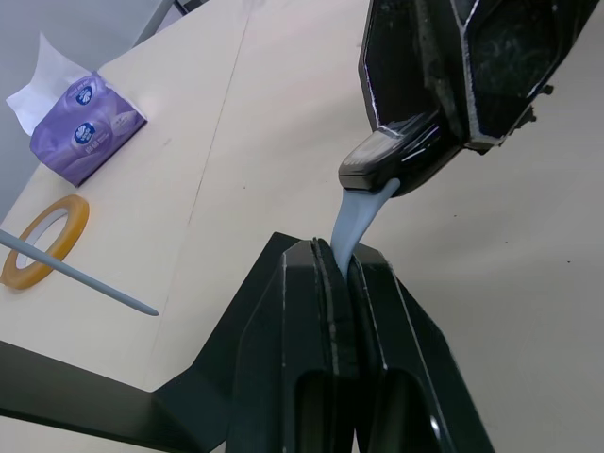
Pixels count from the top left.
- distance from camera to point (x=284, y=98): 320mm
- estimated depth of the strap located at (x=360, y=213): 76mm
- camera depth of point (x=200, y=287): 239mm
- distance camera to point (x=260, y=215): 249mm
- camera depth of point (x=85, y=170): 440mm
